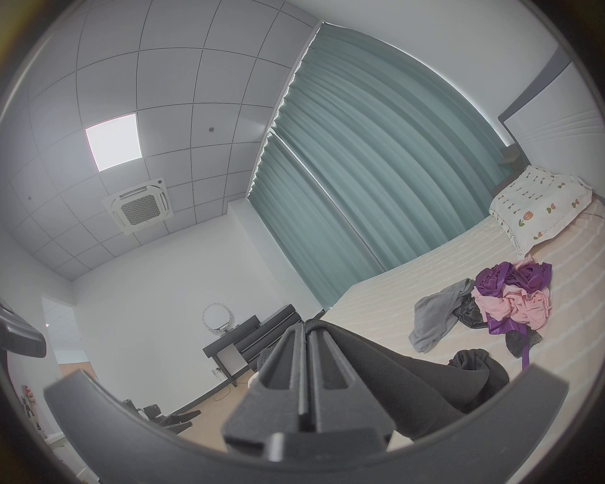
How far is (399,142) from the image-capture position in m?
1.198

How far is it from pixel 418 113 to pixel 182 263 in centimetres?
390.1

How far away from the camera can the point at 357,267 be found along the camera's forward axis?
2.097m

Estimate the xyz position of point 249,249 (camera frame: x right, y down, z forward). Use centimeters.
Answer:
(-104.1, 14.2, 314.0)

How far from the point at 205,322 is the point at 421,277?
3.026m

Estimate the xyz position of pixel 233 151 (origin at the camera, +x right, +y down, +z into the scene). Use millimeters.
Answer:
(-1051, -1387, 2189)

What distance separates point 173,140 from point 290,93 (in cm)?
159.0

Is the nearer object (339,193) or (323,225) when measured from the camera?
(339,193)

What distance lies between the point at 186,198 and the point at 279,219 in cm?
166.4

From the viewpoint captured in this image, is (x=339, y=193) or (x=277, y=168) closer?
(x=339, y=193)

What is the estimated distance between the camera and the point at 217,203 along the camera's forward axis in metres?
2.980

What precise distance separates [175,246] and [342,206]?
306.9cm

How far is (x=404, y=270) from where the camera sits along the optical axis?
1.158 meters

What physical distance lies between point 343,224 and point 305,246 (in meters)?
0.892

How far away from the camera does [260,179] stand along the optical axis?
2.872 metres

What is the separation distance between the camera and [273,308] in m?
2.937

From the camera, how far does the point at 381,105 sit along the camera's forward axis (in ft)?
3.723

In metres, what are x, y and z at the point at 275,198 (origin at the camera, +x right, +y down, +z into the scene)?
(-0.460, -0.765, 2.762)

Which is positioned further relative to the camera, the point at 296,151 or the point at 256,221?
the point at 256,221

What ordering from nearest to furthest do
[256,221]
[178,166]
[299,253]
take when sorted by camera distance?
1. [178,166]
2. [299,253]
3. [256,221]

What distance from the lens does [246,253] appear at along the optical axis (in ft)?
10.588

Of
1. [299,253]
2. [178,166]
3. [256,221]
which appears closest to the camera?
[178,166]

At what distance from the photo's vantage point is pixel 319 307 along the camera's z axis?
3.030 m
